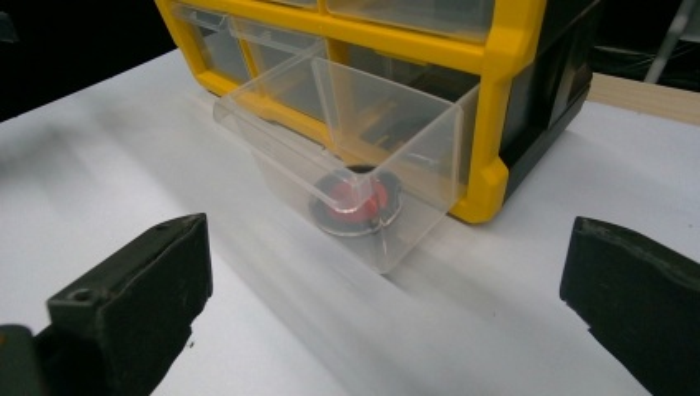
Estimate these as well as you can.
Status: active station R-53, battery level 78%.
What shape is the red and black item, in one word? Round
Please determine how far apart the point at (499,119) and the yellow drawer cabinet at (504,50) are. In centimetres, please. Reply in plain English. A straight line from the point at (499,119) to the yellow drawer cabinet at (504,50) would be 4.2 centimeters long.
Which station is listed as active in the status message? The active station is R-53.
Could you figure out which of the yellow drawer cabinet at (504,50) and the point at (499,119) is farther away? Reply in plain English. Measured from the camera, the farther of the yellow drawer cabinet at (504,50) and the point at (499,119) is the point at (499,119).
Say the depth of the point at (245,317). In centimetres, please. Reply in plain English. The point at (245,317) lies at roughly 22.2 centimeters from the camera.
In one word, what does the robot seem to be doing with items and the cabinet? Storing
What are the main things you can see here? Drawer cabinet, red and black round object, gripper fingers, white table
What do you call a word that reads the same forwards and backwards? A word that reads the same both ways is called a palindrome.
